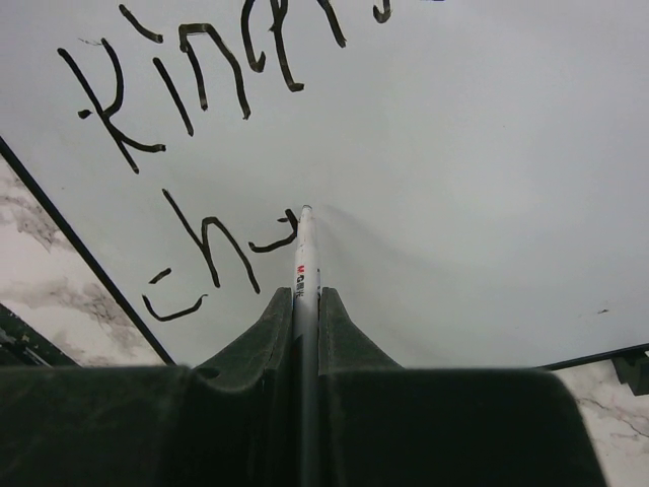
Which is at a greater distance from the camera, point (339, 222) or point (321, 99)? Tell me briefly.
The farther one is point (339, 222).

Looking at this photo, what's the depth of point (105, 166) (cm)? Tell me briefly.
Roughly 17.9 cm from the viewpoint.

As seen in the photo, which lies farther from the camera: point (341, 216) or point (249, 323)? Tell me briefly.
Point (249, 323) is deeper.

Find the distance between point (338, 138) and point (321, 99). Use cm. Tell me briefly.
About 1.8 cm apart.

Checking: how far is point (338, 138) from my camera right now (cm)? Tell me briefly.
Depth: 17.3 cm.

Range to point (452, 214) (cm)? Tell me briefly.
19.3 cm.

